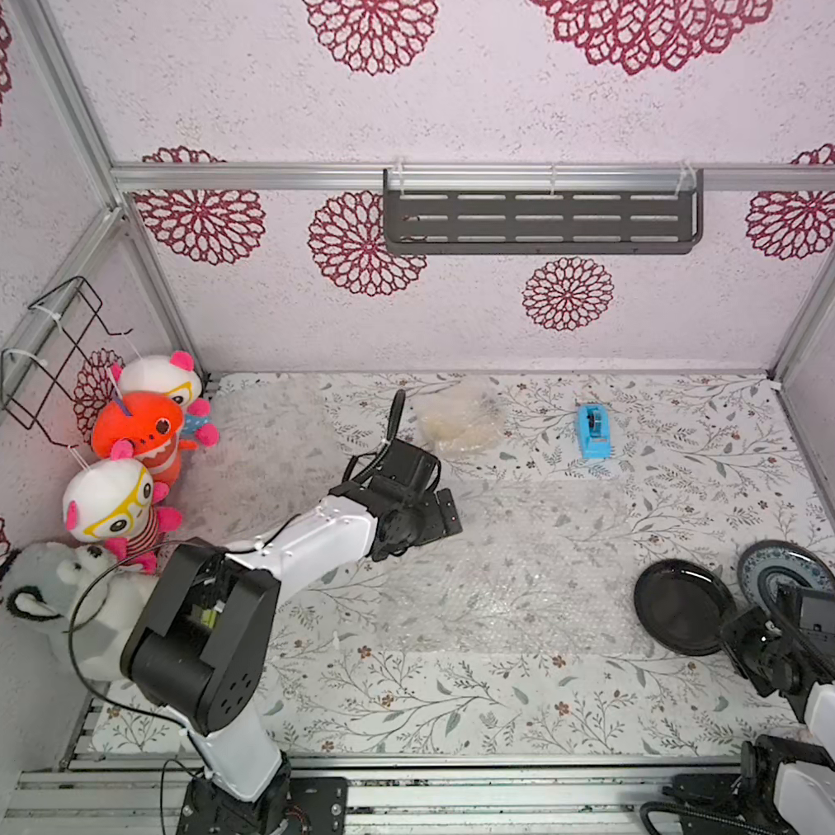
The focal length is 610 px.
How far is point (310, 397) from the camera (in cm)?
120.2
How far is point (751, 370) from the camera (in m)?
1.273
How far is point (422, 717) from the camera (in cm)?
83.0
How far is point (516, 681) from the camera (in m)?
0.864
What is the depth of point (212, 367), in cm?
126.9
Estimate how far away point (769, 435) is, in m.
1.150
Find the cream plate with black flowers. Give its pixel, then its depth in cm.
(458, 415), 111.7 cm
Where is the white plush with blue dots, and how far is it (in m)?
(175, 373), 0.958 m
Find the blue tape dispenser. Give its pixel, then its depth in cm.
(594, 418), 110.9 cm
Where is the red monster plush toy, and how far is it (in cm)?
(159, 447), 92.9 cm
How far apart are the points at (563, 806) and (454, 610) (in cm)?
28.9
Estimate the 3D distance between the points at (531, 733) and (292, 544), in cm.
46.8
